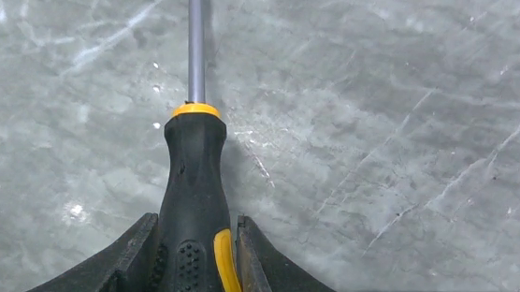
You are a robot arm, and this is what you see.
Tell the distance of the fingers tips to the screwdriver at (194, 185). Report lengths in centimeters.

2.9cm

